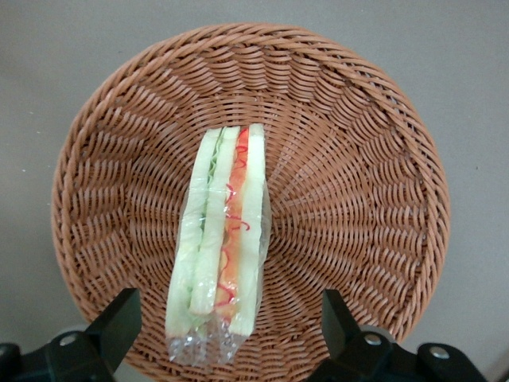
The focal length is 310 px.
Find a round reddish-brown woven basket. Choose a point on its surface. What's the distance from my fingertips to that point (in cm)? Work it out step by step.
Where the fingertips would meet: at (233, 294), depth ≈ 16.3 cm
Round reddish-brown woven basket: at (359, 160), depth ≈ 25.4 cm
Forward = object depth - fingertip depth = 25.4 - 16.3 = 9.1 cm
Right of the fingertips ≈ 9.7 cm
Down from the fingertips ≈ -8.1 cm
Total distance = √(forward² + right² + down²) = √(9.1² + 9.7² + (-8.1)²) = 15.6 cm
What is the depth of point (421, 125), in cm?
20.6
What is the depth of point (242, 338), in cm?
16.3
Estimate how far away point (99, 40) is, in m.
0.257
